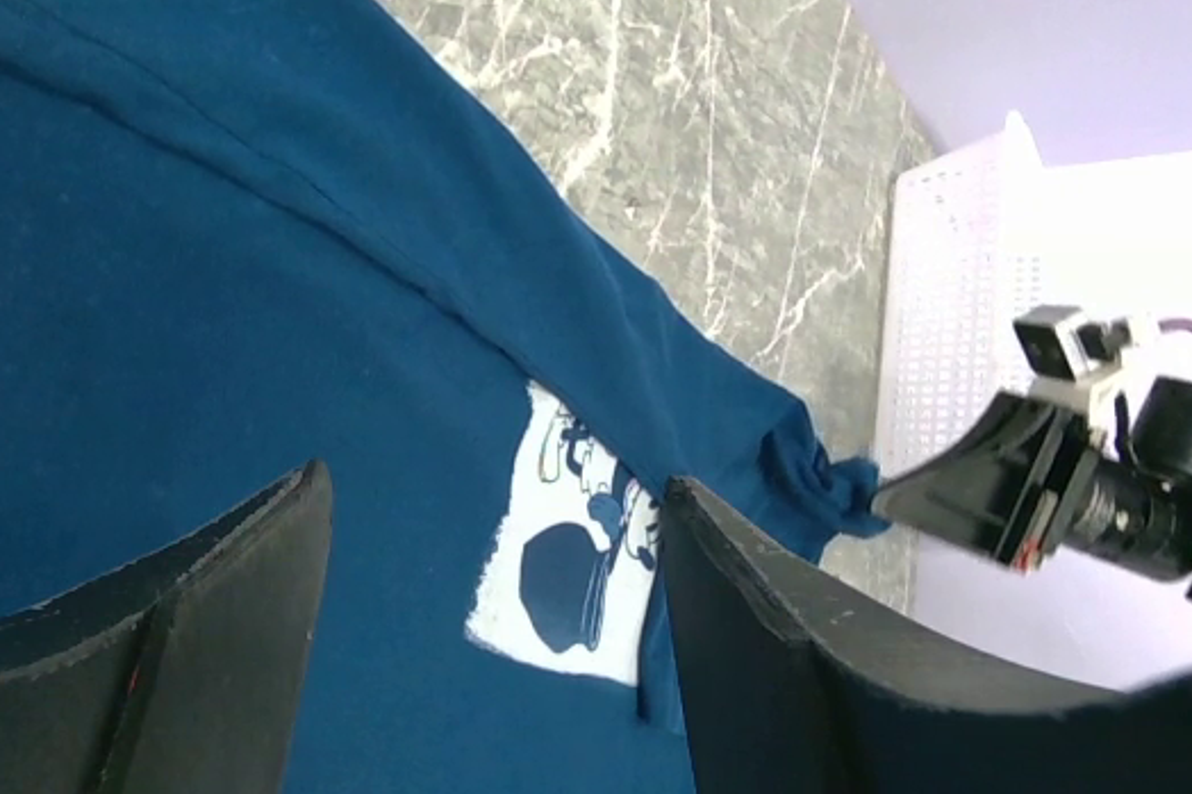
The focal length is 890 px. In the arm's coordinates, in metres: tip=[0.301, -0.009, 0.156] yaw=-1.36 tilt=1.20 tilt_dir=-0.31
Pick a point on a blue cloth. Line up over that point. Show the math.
Blue cloth: pixel (164, 233)
Going straight down, the gripper lands at: (92, 466)
Gap right in the image ≈ 0.017 m
Gap up in the image ≈ 0.066 m
Image right, in the arm's axes = (cos(yaw), sin(yaw)) = (cos(-1.36), sin(-1.36)) = (0.209, -0.978)
Image up, in the arm's axes = (-sin(yaw), cos(yaw)) = (0.978, 0.209)
Move = gap right · image right + gap up · image up = 0.017 · (0.209, -0.978) + 0.066 · (0.978, 0.209) = (0.068, -0.003) m
Target = tip + move = (0.301, -0.009) + (0.068, -0.003) = (0.369, -0.012) m
Distance to move = √(0.068² + (-0.003)²) = 0.068 m
Already lined up (within 0.02 m)? 0.068 ≥ 0.02, so no
